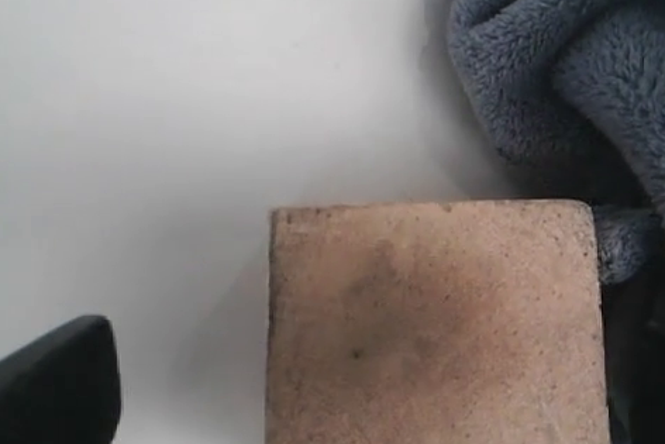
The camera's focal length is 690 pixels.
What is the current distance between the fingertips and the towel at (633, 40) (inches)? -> around 5.5 in
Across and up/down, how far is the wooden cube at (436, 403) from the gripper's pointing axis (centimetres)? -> 1.4 cm right, then 2.1 cm down
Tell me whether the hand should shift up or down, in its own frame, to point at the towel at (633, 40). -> up
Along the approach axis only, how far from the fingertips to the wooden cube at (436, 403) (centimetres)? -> around 2.9 cm
